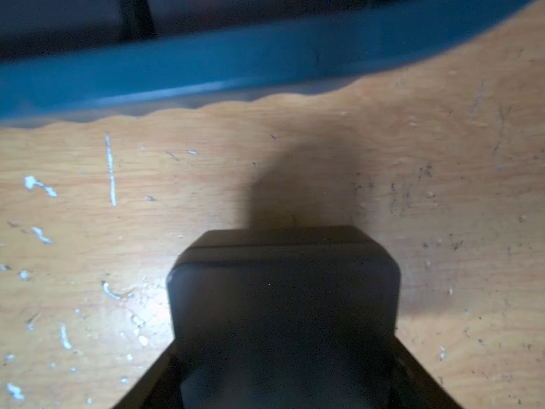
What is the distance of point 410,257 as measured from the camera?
0.109m

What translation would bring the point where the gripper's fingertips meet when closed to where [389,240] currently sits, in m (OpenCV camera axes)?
(0.049, -0.034, 0.014)

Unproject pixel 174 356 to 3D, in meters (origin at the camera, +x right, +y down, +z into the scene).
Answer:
(-0.032, 0.047, 0.076)

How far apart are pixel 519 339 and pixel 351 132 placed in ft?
0.426

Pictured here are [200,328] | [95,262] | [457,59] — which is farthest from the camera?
[95,262]

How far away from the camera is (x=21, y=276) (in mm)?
121

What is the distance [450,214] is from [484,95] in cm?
5.0

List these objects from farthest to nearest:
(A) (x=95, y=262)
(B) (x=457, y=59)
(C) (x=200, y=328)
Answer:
(A) (x=95, y=262) > (B) (x=457, y=59) > (C) (x=200, y=328)

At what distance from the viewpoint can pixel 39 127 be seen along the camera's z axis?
4.28 inches

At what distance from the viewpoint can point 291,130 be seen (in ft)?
0.338

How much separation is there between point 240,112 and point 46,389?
6.91 inches

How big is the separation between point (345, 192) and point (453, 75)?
66 mm

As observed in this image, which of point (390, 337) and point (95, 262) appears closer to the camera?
point (390, 337)

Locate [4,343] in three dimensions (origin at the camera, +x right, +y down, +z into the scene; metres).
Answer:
(-0.144, 0.070, 0.127)

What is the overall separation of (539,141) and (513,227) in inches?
1.48

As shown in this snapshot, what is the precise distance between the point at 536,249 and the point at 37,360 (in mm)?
261

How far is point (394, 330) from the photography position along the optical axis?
0.067 meters

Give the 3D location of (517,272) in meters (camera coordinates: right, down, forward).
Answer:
(0.119, 0.031, 0.109)

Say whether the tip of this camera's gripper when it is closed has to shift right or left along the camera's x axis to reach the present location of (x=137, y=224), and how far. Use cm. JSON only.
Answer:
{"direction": "left", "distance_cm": 7.3}

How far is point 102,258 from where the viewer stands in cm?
11.7

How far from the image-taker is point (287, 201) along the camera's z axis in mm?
108

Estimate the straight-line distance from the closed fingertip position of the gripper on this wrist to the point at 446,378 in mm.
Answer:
93

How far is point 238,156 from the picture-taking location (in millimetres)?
106

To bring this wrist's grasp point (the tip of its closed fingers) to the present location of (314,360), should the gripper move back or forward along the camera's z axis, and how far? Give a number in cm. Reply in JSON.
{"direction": "back", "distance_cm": 2.6}

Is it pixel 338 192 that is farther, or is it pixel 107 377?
pixel 107 377

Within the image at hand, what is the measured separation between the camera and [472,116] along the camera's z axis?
0.099 m

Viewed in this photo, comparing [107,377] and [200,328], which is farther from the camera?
[107,377]
